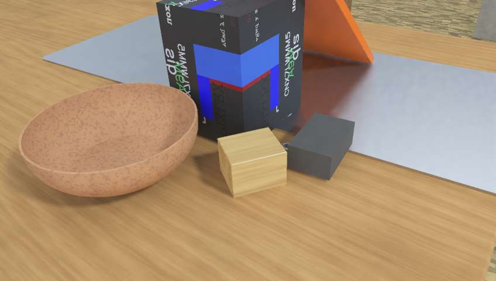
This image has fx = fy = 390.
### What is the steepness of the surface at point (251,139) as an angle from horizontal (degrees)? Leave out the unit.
0

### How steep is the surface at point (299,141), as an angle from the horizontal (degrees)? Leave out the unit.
0

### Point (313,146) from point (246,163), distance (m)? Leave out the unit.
0.05

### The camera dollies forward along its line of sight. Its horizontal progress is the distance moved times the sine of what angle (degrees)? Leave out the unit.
56

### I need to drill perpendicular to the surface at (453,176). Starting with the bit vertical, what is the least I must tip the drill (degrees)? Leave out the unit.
0

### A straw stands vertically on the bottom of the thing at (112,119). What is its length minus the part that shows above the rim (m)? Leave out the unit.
0.04

